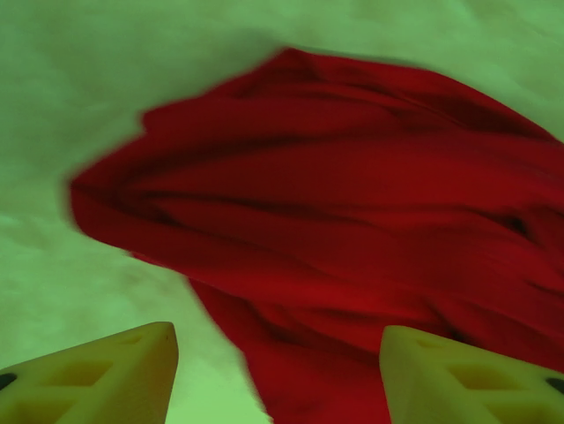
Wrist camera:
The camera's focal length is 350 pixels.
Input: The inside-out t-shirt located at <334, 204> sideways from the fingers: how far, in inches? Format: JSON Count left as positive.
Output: {"left_in": -1.1}
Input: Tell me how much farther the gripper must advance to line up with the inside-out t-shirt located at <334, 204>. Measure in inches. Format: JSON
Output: {"value_in": 3.6}
